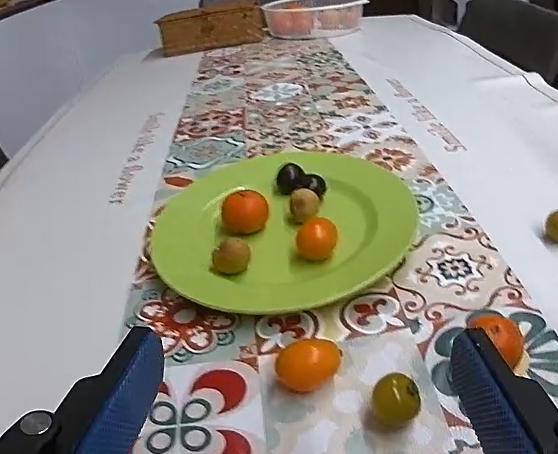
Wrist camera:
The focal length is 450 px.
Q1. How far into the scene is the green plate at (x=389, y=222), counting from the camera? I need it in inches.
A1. 13.7 in.

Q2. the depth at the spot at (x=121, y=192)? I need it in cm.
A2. 48.5 cm.

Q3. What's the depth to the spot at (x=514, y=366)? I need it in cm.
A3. 21.8 cm.

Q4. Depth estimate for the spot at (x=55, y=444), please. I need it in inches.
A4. 2.8 in.

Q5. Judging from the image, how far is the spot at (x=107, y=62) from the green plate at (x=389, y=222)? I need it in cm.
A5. 195.5 cm.

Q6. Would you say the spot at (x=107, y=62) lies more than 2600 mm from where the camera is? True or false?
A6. False.

